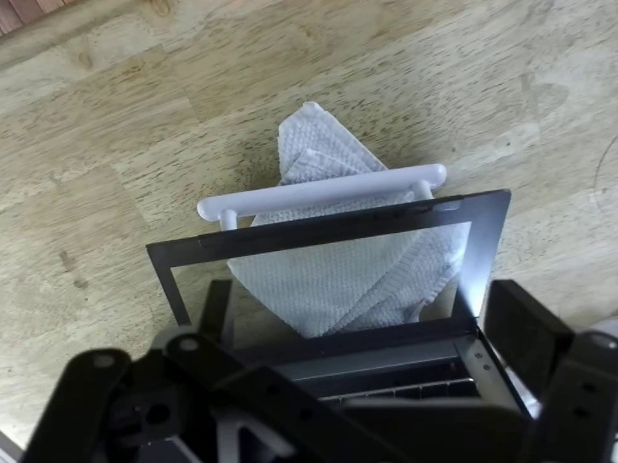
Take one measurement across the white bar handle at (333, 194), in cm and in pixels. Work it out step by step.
Actual size ≈ 19.7 cm
Opposite edges: (200, 216), (445, 177)
Size in the image = √((445 − 200)² + (216 − 177)²) = 248 px
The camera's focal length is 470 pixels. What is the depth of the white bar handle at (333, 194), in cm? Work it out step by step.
Depth = focal length × actual size ÷ size in the image = 470 × 19.7 ÷ 248 = 37.3 cm
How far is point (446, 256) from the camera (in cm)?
43.2
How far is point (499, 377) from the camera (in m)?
0.43
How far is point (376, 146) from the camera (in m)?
0.39
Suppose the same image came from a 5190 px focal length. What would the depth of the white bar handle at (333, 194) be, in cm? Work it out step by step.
Depth = focal length × actual size ÷ size in the image = 5190 × 19.7 ÷ 248 = 412.3 cm
